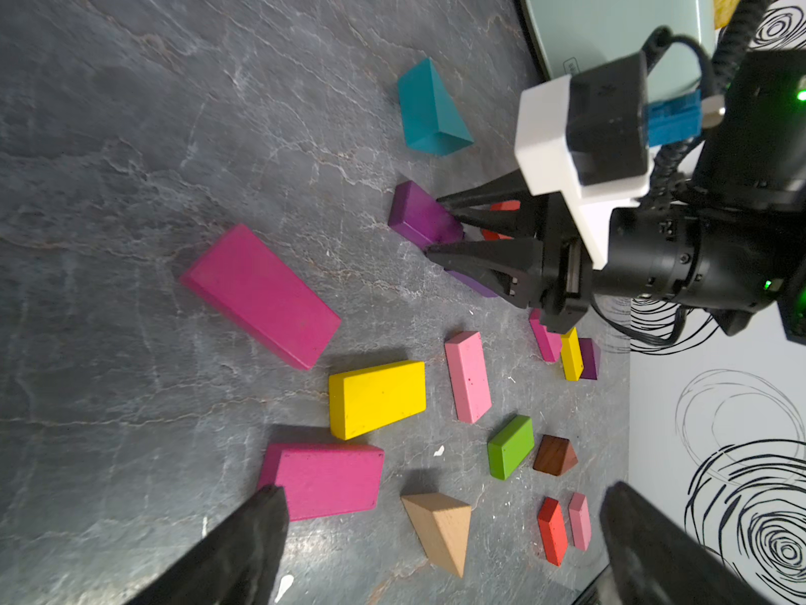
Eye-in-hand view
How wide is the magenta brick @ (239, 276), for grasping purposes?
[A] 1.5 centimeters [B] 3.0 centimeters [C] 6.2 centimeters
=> [B]
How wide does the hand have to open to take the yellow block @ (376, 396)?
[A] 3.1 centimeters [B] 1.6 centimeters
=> [A]
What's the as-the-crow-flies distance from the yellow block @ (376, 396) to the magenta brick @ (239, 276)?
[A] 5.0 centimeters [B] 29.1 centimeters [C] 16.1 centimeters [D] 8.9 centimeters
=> [D]
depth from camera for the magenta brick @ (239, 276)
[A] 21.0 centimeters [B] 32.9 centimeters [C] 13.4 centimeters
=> [C]
